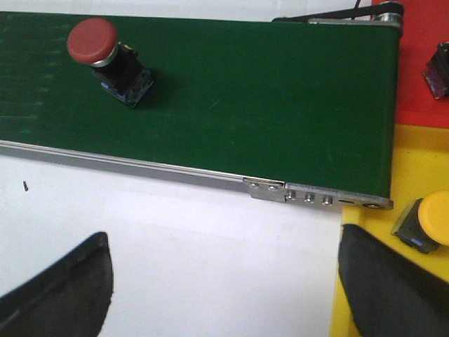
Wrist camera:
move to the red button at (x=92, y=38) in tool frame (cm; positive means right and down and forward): (-9.9, -6.5, 17.2)
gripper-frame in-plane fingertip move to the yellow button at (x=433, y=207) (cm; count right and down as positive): (14.3, 4.4)
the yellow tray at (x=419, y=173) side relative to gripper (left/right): right
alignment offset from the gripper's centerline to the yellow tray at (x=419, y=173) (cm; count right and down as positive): (17.8, 5.3)
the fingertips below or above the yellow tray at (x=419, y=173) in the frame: below
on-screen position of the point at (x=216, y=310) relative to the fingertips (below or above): below
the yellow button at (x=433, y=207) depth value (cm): 24.2
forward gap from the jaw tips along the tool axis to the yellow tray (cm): 20.0
